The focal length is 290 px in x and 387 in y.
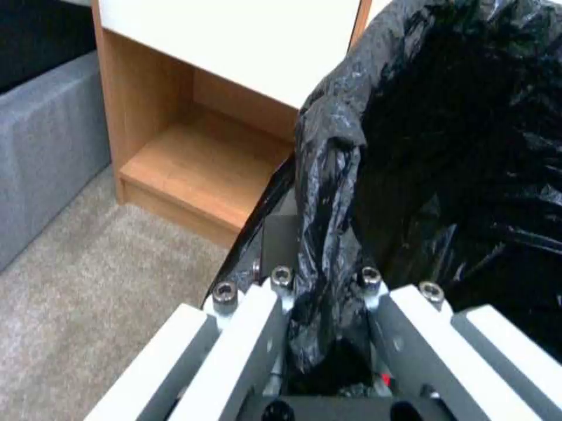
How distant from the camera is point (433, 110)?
0.17 meters

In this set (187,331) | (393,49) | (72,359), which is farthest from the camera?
(72,359)

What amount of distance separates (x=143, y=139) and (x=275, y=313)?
2.009 ft

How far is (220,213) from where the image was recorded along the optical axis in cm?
55.4

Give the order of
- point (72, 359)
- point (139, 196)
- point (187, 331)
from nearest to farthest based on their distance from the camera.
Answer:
point (187, 331) → point (72, 359) → point (139, 196)

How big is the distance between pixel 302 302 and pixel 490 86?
15.1 cm

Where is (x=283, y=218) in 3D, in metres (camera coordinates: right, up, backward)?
(0.001, -0.003, -0.120)

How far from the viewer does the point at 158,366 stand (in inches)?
2.68

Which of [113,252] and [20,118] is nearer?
[20,118]

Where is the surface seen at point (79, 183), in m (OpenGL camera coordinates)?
(-0.406, 0.039, -0.574)

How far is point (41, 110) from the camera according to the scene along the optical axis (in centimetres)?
45.9

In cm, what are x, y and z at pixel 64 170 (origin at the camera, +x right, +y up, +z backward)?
(-40.2, 5.4, -52.9)

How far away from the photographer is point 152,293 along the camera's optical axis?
499 mm

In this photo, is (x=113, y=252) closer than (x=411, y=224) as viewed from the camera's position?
No

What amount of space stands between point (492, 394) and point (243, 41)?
1.270ft

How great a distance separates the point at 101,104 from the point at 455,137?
0.64 meters

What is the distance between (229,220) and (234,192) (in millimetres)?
66

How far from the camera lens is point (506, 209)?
19.1 cm

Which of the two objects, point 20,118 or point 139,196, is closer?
point 20,118

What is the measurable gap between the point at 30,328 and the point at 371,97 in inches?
21.08

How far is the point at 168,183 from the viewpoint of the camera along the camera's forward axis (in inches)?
22.55

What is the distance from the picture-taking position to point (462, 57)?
14.8cm

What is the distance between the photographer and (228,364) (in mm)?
67
